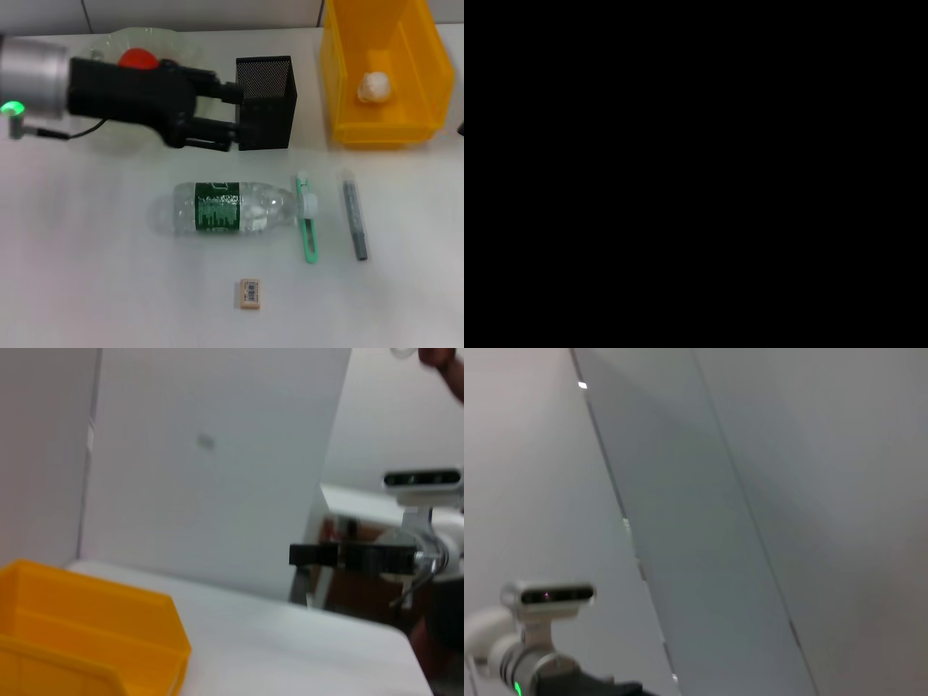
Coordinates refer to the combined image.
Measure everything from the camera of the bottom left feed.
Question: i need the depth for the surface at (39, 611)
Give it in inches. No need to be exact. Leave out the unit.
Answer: 20

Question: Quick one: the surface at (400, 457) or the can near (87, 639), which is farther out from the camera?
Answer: surface at (400, 457)

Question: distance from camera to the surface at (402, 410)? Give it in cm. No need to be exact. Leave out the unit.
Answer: 235

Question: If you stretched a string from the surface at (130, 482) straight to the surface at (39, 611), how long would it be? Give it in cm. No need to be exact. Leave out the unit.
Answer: 32

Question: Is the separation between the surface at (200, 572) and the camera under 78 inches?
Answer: yes

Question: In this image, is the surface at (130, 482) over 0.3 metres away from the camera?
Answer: yes

